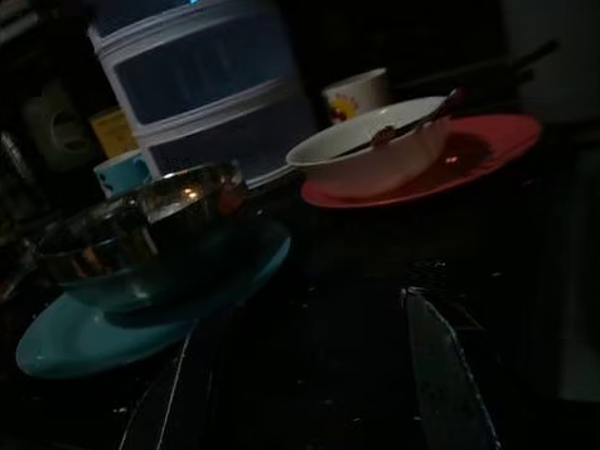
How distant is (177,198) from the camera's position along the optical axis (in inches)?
17.00

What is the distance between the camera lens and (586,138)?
439mm

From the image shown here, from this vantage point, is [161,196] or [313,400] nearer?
[313,400]

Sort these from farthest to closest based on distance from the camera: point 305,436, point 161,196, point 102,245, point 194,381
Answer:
point 161,196
point 102,245
point 305,436
point 194,381

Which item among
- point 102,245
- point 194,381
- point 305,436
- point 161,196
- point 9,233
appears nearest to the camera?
point 194,381

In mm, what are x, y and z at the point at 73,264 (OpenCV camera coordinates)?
(-145, 25, 319)

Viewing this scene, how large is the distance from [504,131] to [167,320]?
1.065ft

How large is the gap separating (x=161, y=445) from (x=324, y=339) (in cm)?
20.1

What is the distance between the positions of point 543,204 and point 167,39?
1.336ft

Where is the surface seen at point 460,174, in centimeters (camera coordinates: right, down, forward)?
(13.0, -4.2, 41.8)

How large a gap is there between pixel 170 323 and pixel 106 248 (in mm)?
63

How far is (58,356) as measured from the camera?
0.337 m

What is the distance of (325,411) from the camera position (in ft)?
0.695

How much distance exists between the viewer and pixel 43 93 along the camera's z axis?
75.6cm

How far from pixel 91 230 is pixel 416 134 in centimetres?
27.4

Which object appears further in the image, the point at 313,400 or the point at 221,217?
the point at 221,217

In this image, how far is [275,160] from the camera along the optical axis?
1.980 feet

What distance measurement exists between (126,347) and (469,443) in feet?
0.900

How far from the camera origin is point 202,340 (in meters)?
0.087

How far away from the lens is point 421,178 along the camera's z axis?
1.428 feet

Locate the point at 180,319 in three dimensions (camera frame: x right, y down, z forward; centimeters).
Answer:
(-7.8, 6.1, 32.8)

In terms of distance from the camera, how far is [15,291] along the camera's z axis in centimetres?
55.5

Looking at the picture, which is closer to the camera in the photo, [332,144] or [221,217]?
[221,217]
